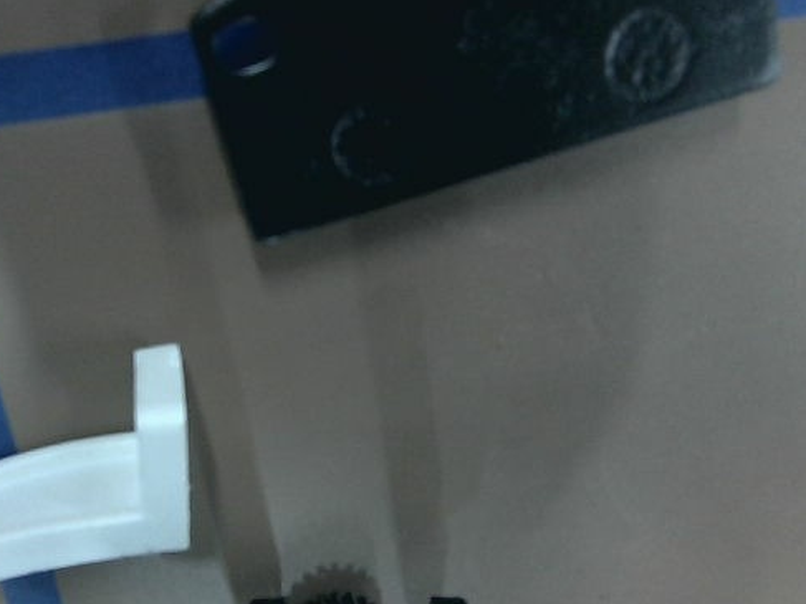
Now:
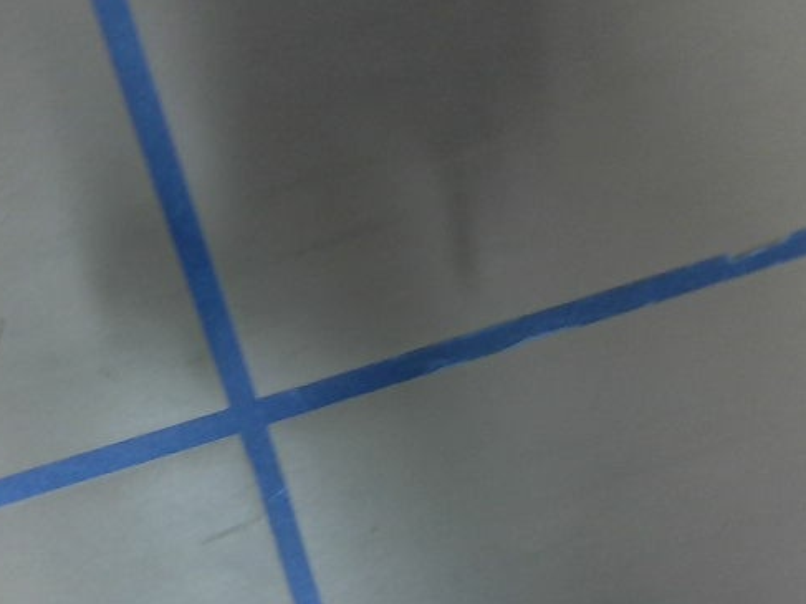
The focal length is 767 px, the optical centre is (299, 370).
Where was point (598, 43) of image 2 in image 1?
out of view
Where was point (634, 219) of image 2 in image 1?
out of view
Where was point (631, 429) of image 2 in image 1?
out of view
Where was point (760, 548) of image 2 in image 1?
out of view
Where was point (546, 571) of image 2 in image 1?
out of view
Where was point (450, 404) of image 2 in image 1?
out of view
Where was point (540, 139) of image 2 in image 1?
out of view
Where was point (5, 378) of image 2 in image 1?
out of view
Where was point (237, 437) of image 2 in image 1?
out of view
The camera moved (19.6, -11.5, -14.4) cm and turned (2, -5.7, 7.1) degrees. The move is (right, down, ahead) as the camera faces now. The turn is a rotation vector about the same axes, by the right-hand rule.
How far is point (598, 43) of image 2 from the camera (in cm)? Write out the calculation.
Match in image 1: out of view, so can't triangulate
Estimated depth ≈ 24.2 cm
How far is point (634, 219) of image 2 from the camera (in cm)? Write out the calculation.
Match in image 1: out of view, so can't triangulate
Estimated depth ≈ 26.0 cm
